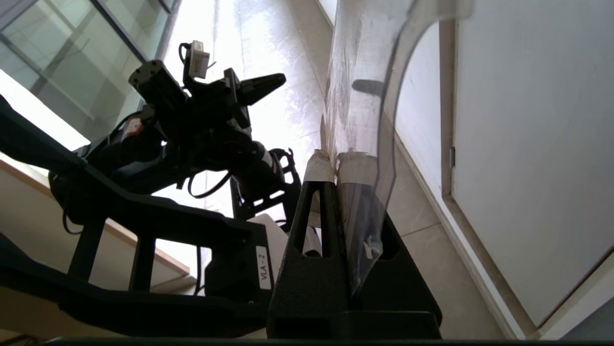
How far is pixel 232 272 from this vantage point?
9.65 inches

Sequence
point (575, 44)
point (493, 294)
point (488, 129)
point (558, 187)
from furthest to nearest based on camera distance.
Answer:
point (493, 294)
point (488, 129)
point (558, 187)
point (575, 44)

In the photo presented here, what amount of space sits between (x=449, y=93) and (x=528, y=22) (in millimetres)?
407

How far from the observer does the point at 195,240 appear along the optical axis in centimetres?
25.6

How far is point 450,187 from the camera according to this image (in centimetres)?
124.3

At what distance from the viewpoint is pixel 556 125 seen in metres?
0.52

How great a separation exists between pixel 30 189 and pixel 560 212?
4.465ft

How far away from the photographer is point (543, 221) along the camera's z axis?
67.6cm

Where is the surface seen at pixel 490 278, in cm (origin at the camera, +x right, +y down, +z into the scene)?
(61.5, 35.1, 105.9)

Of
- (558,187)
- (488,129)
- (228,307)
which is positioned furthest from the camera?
(488,129)

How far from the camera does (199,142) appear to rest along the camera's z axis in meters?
0.48

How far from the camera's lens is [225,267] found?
25.0cm

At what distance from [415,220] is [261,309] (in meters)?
1.37

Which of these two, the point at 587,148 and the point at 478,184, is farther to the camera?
the point at 478,184

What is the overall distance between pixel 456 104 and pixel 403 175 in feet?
2.61

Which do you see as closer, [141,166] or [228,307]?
[228,307]

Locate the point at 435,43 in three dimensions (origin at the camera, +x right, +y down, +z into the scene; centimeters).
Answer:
(31.7, -33.3, 78.5)

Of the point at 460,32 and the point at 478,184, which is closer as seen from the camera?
the point at 460,32

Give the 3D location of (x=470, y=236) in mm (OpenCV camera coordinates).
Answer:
(602, 226, 1166)

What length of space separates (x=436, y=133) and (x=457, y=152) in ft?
0.30

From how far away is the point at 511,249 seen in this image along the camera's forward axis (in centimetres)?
88.9

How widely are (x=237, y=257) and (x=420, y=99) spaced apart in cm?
98.6

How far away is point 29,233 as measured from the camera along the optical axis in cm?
99.5
